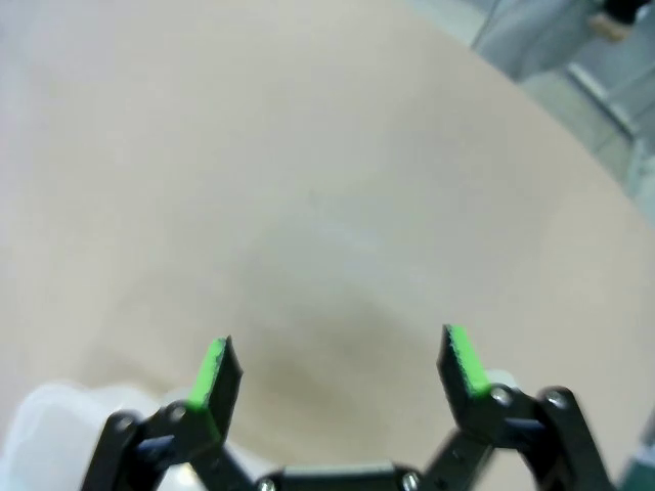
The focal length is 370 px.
- distance the spot at (x=568, y=354) and the spot at (x=198, y=19)
Give it in mm. A rough figure will do. Use a full sentence.
- Between the spot at (x=568, y=354) and the spot at (x=198, y=19), the distance is 457 millimetres.
- How far does the camera sit from the spot at (x=272, y=369)? Give it in mm. A rough figure will do. Use a full sentence.
- The camera's distance to the spot at (x=272, y=369) comes out to 263 millimetres.
- Looking at this photo, what's the depth of the spot at (x=349, y=80)? Give it in mm. A rough figure will do. Use a full sentence.
- From where the picture was taken, the spot at (x=349, y=80) is about 283 millimetres away.
- How far is the spot at (x=159, y=456) from me, looking through this camera? Give it in mm. A rough figure will do. Use a full sentence.
- From the lens, the spot at (x=159, y=456) is about 85 millimetres away.
- Has the spot at (x=198, y=19) got more than 600 millimetres of space between it and the camera? Answer yes or no.
- No.
